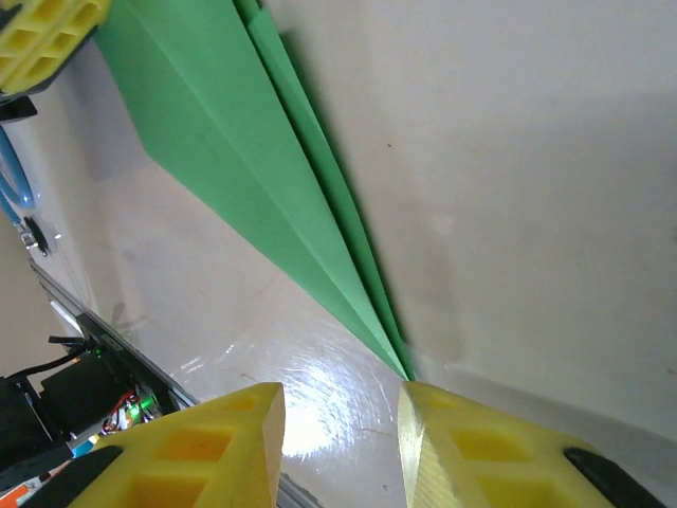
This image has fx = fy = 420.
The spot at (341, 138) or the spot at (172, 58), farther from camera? The spot at (172, 58)
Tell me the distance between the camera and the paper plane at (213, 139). 13.0 cm
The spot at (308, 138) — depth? 10.0 cm
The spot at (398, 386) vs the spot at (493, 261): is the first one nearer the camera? No
